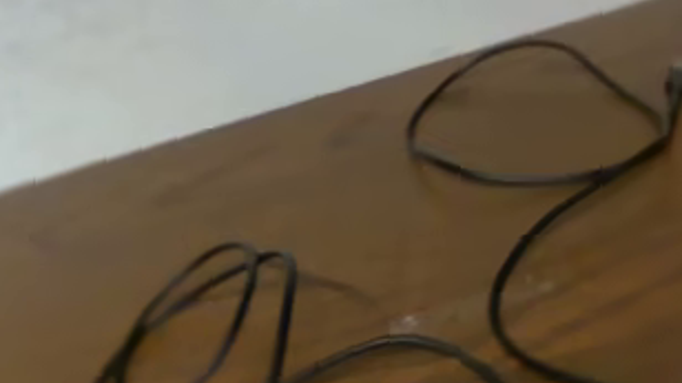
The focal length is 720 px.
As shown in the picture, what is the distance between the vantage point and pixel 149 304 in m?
0.43

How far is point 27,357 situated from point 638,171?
14.53 inches

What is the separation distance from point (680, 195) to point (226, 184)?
0.30 meters

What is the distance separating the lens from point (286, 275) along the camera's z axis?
0.41 m

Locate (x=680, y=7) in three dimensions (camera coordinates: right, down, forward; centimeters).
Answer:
(26.6, -14.4, 57.5)

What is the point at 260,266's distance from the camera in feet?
1.41

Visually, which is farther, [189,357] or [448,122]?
[448,122]

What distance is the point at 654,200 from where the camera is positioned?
0.38 meters

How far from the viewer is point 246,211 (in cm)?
48.8

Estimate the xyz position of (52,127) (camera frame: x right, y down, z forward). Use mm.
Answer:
(-249, -55, 609)

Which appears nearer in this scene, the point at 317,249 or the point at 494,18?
the point at 317,249

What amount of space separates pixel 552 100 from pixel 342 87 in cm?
18.7

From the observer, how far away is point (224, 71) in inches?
23.69

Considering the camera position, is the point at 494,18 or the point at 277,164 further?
the point at 494,18

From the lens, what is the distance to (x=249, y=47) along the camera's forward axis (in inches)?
23.36

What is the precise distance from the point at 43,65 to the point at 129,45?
74 millimetres

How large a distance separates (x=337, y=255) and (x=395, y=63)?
0.812ft

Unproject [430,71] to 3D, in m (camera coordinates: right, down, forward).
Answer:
(0.073, -0.098, 0.598)

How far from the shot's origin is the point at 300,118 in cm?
59.0

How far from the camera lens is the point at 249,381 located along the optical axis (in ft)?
1.15

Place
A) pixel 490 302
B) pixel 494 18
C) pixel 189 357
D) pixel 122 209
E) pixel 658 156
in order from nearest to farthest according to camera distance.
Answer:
pixel 490 302
pixel 189 357
pixel 658 156
pixel 122 209
pixel 494 18

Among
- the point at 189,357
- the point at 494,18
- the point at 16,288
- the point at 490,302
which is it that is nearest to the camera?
the point at 490,302

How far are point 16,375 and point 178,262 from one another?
0.12 meters
